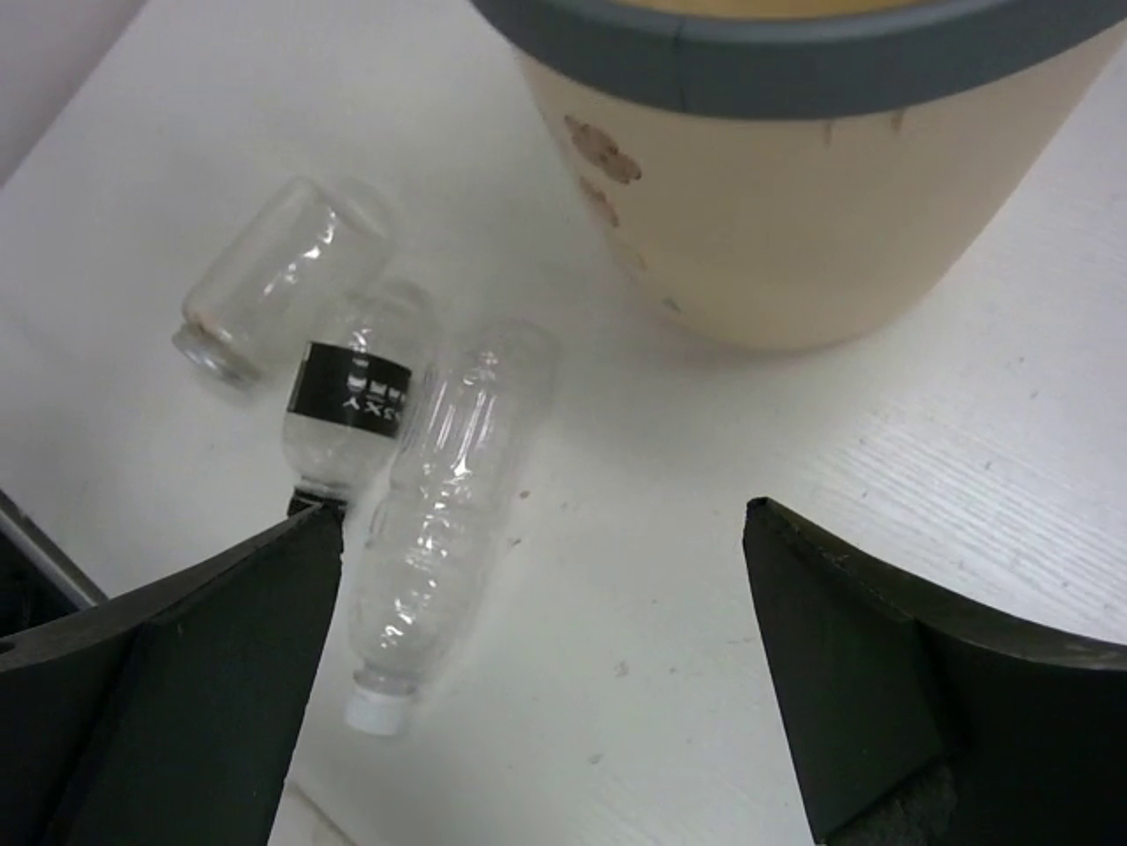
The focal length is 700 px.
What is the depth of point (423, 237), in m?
0.453
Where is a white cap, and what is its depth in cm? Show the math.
Position in the image: (374, 712)
Edge pixels: (346, 705), (405, 719)
Apparent span = sqrt((405 - 346)^2 + (719 - 705)^2) = 61 px
Actual span ≈ 3.2 cm
Distance from the camera = focal length * actual span / apparent span = 700 * 3.2 / 61 = 36.7 cm
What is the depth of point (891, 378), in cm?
36.3
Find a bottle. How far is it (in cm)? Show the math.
Position in the image: (441, 519)
Edge pixels: (365, 730), (510, 321)
Apparent span = sqrt((510 - 365)^2 + (730 - 321)^2) = 434 px
Actual span ≈ 23.8 cm
Distance from the camera = focal length * actual span / apparent span = 700 * 23.8 / 434 = 38.4 cm
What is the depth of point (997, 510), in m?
0.336
